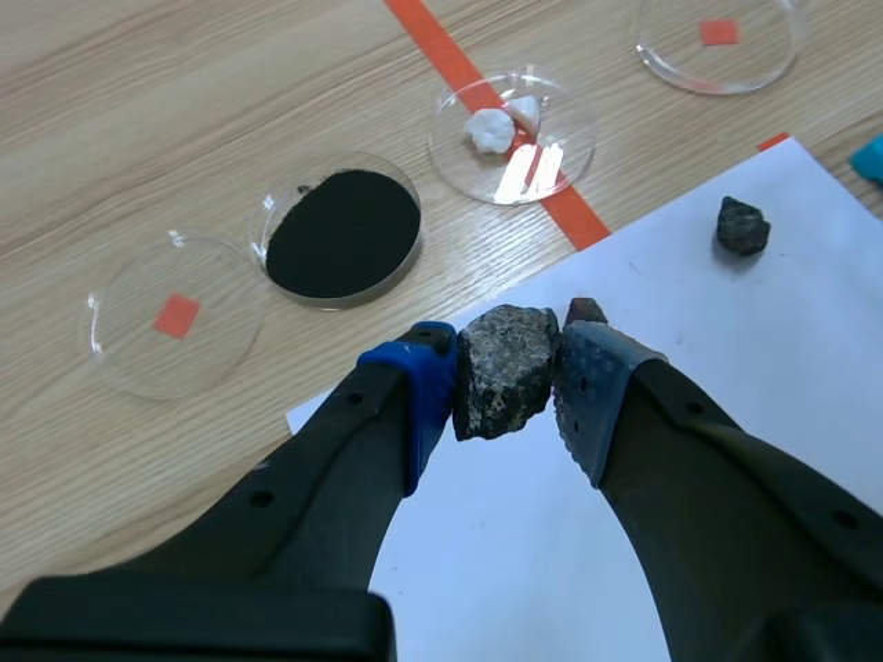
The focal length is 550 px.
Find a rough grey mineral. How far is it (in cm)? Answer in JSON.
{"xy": [507, 350], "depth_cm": 13.1}
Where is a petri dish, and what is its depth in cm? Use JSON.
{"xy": [547, 164], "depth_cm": 29.1}
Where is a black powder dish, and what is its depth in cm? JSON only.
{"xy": [345, 244], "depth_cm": 27.8}
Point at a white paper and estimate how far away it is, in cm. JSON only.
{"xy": [507, 564], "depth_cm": 22.0}
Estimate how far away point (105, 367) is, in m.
0.267
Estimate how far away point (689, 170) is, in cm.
28.5
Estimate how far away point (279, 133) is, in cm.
31.4
